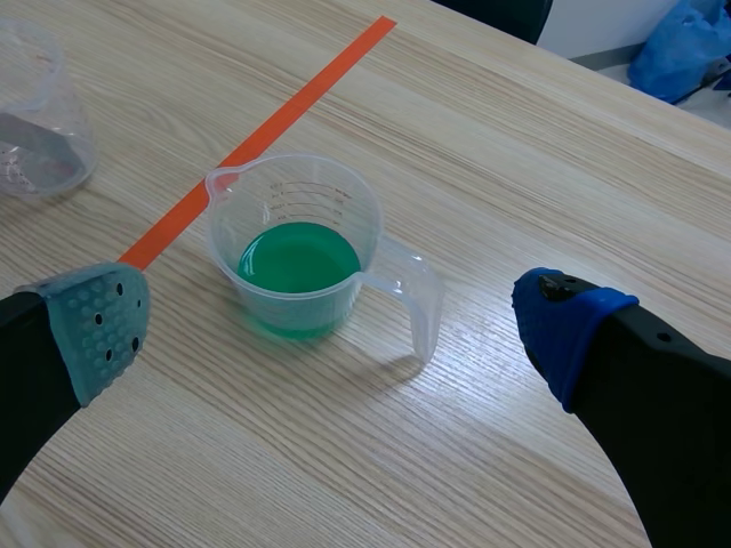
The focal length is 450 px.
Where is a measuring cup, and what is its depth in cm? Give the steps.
Location: (272, 191)
Edges: (307, 333), (340, 164)
Span in pixels = √((340 − 307)² + (333 − 164)²) = 172 px
Physical span ≈ 10.3 cm
Distance from the camera = focal length × physical span / span in pixels = 450 × 10.3 / 172 = 26.9 cm
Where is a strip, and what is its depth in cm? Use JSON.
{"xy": [163, 233], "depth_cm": 32.0}
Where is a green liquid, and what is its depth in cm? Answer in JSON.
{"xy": [295, 257], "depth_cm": 29.8}
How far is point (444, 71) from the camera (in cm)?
44.5
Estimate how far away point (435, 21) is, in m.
0.485
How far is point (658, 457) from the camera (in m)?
0.073
